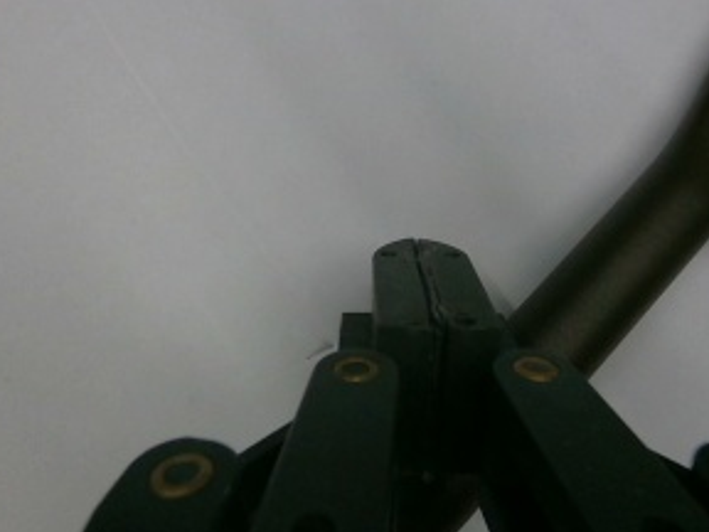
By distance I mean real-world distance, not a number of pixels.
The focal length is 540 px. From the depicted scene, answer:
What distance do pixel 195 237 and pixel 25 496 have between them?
0.060 metres

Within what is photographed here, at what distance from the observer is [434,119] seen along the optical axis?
120 mm

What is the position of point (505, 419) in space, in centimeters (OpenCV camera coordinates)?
(1.9, 1.9, 6.6)

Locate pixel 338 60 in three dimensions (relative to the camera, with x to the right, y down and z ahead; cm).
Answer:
(-0.4, -4.7, 12.1)

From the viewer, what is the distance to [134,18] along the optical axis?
0.121m

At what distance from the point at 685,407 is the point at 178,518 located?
109 millimetres

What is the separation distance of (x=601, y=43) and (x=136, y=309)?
0.401 ft

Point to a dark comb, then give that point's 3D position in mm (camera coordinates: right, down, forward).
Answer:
(700, 181), at (75, -18, 112)

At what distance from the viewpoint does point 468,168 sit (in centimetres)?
11.9

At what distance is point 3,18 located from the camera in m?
0.120

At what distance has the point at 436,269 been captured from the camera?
0.288ft

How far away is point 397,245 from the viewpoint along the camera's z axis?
0.373 ft

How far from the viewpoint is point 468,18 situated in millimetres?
124

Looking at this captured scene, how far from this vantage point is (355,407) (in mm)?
63

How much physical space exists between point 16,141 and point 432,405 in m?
0.104
